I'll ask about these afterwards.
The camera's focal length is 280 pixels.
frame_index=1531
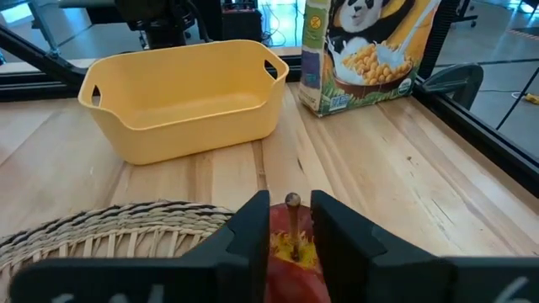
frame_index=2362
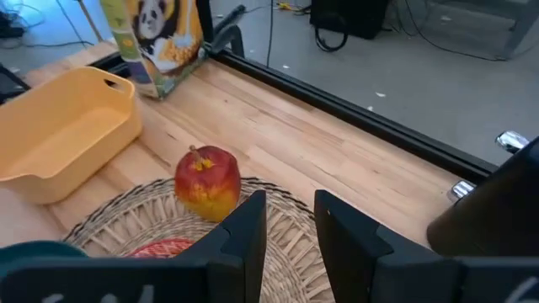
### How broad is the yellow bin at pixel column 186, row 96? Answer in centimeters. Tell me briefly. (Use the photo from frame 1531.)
About 18.1 cm.

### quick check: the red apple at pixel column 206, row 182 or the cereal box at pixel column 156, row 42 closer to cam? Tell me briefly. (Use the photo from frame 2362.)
The red apple is the nearer one.

